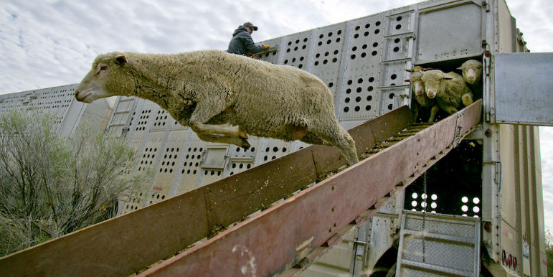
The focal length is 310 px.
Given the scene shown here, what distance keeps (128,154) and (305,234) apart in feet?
28.6

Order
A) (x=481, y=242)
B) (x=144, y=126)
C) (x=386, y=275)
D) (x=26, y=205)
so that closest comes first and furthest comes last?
1. (x=481, y=242)
2. (x=386, y=275)
3. (x=26, y=205)
4. (x=144, y=126)

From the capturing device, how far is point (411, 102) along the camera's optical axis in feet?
18.7

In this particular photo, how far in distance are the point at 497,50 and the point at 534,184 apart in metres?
3.28

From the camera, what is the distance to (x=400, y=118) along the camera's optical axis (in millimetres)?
5430

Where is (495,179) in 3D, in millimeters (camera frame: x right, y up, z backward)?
(3290, -609, -4677)

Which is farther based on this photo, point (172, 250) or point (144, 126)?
point (144, 126)

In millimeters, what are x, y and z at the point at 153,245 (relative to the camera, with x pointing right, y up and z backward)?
(-1164, -1011, -2966)

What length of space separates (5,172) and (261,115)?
335 inches

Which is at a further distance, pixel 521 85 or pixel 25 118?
pixel 25 118

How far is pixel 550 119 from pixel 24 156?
36.4ft

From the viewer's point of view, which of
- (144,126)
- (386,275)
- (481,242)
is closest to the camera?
(481,242)

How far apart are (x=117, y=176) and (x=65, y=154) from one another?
1444 mm

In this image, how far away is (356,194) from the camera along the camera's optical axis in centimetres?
250

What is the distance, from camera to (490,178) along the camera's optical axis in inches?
185

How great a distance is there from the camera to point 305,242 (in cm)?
202

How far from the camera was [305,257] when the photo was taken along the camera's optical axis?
202 centimetres

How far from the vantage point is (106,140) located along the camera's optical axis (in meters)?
9.94

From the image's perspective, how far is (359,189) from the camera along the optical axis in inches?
99.2

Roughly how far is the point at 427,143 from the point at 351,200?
163 centimetres

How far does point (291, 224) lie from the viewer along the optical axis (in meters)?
1.91

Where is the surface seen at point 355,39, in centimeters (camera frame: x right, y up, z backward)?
(171, 214, -674)

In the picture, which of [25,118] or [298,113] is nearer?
[298,113]
